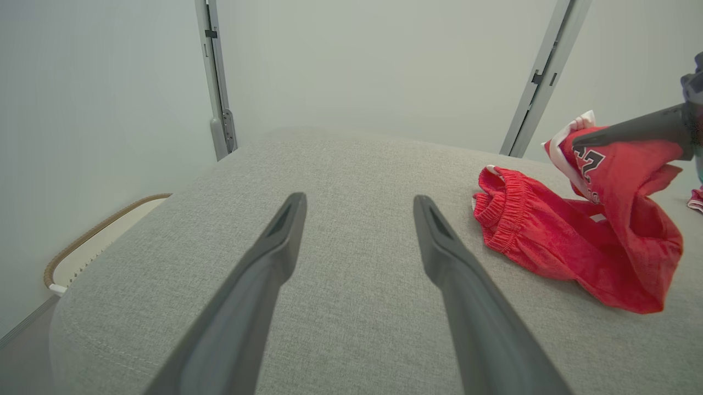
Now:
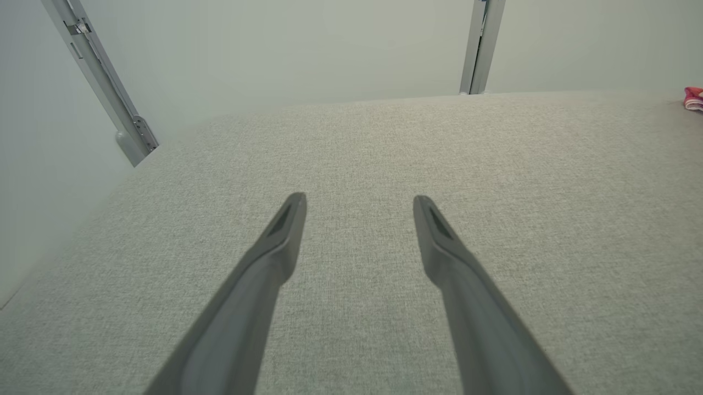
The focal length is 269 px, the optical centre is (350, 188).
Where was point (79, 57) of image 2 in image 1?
[205, 55]
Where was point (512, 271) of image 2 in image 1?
[504, 267]
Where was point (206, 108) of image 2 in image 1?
[283, 116]
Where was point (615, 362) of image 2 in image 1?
[560, 333]
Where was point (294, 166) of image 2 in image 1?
[365, 172]
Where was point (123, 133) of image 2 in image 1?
[216, 119]
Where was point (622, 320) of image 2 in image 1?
[572, 313]
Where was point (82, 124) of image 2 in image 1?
[192, 105]
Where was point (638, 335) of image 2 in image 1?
[581, 324]
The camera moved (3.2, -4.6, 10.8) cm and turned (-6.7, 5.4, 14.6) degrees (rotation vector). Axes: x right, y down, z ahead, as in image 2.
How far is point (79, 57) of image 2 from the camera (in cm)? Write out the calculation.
Match in image 1: (205, 55)
Lens distortion: too large to triangulate
Depth by eye ≈ 58.5 cm
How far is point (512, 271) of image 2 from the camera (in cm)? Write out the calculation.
Match in image 1: (504, 267)
Lens distortion: small
With the camera's turn undone = (504, 267) rotated by (6.7, -5.4, -14.6) degrees = (480, 196)
Shift in y = 196 - 271 = -75 px
Pixels from centre = 196 - 188 = 8 px
Depth = (focal length * move down - pixels from centre * move ahead) / shift = (269 * (-4.6) - 8 * 10.8) / (-75) = (-1237.4 - 86.4) / (-75) = -1323.8 / (-75) = 17.7 cm
